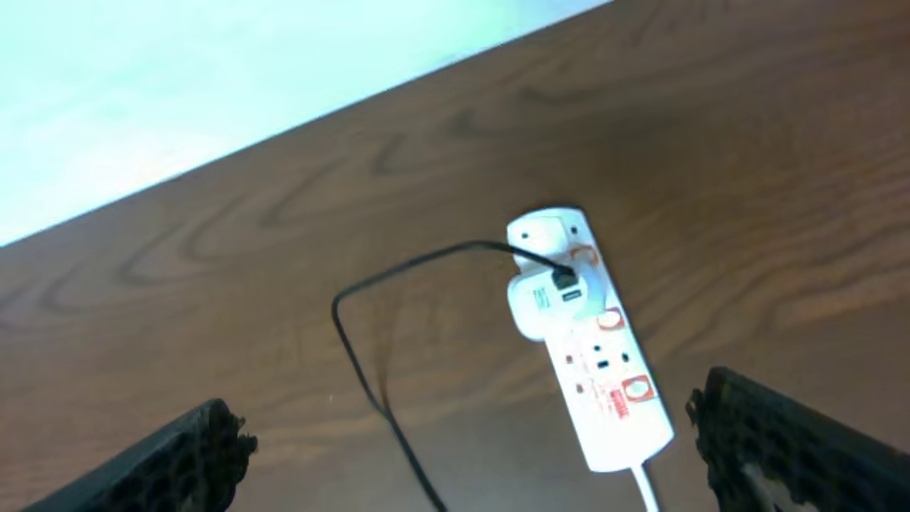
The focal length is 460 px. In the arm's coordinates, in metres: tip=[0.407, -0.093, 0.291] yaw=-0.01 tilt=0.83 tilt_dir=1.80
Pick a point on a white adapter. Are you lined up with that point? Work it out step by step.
White adapter: pixel (566, 310)
Where the gripper would land, going straight down: (544, 430)
Gap right in the picture ~ 0.024 m
Gap up in the picture ~ 0.080 m
Picture right, in the arm's axes = (cos(yaw), sin(yaw)) = (cos(-0.01), sin(-0.01)) = (1.000, -0.010)
Picture up, in the arm's axes = (-sin(yaw), cos(yaw)) = (0.010, 1.000)
Move = gap right * picture right + gap up * picture up = 0.024 * (1.000, -0.010) + 0.080 * (0.010, 1.000) = (0.025, 0.080) m
New position = tip + move = (0.407, -0.093) + (0.025, 0.080) = (0.432, -0.013) m
Length of the move = sqrt(0.025**2 + 0.080**2) = 0.084 m
Lined up (within 0.02 m)? 0.084 >= 0.02, so no
